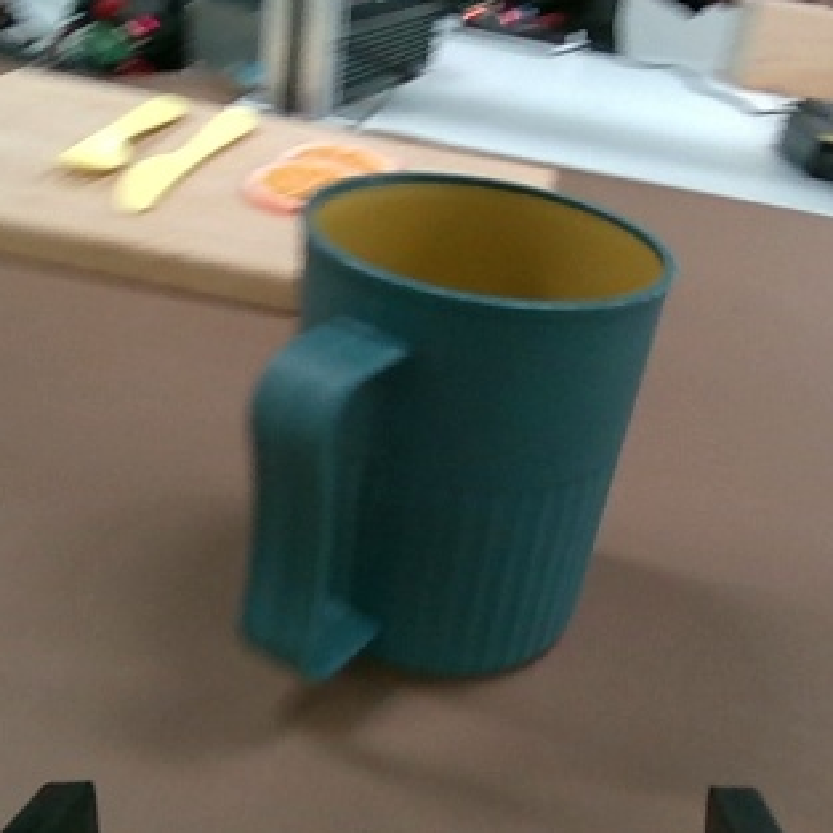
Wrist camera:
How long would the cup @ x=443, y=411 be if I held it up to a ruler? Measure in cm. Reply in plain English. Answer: It comes to about 11.9 centimeters.
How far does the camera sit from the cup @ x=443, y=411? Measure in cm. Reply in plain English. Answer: That's 20.3 centimeters.
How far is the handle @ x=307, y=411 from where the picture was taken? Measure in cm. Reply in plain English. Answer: I'd estimate 18.7 centimeters.
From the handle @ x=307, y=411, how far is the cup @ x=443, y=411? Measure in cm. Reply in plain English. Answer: Straight line: 2.9 centimeters.
